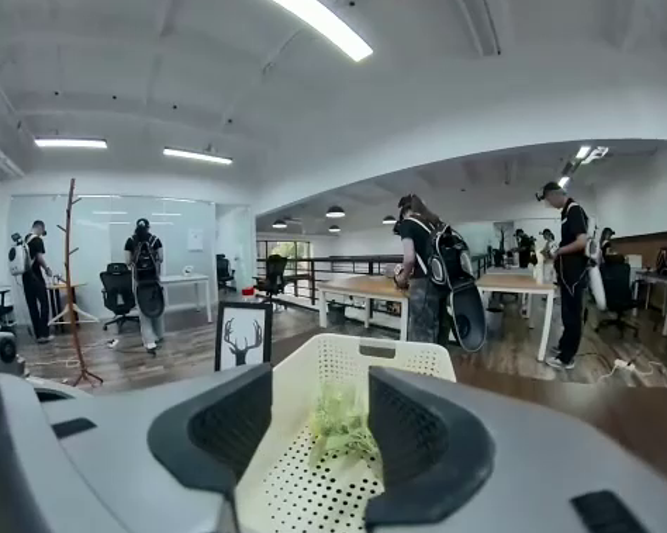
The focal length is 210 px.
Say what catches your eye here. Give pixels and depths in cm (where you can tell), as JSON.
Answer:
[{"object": "basket", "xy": [300, 508]}, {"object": "flowers", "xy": [341, 429], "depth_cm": 25.9}]

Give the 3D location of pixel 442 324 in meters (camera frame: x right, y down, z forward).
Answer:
(0.766, 0.403, 1.383)

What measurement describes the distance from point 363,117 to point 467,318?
302.5 cm

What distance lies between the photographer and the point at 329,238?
18.110 feet

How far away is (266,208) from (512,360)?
509.1 cm

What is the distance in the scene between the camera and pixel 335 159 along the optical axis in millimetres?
3258

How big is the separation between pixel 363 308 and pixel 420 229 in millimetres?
2102

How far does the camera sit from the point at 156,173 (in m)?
3.474

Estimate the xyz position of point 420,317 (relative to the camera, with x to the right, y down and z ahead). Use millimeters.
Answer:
(616, 359, 1439)

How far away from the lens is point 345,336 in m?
0.418

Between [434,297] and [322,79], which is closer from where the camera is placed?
[434,297]

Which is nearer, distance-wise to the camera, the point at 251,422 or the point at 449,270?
the point at 251,422

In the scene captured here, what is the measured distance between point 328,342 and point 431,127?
9.411ft

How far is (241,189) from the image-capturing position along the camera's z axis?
4845mm

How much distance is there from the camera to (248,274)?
4.944 metres

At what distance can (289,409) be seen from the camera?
1.009 ft

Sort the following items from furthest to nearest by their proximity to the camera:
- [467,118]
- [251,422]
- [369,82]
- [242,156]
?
[242,156] → [369,82] → [467,118] → [251,422]

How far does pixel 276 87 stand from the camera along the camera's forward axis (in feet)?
8.616
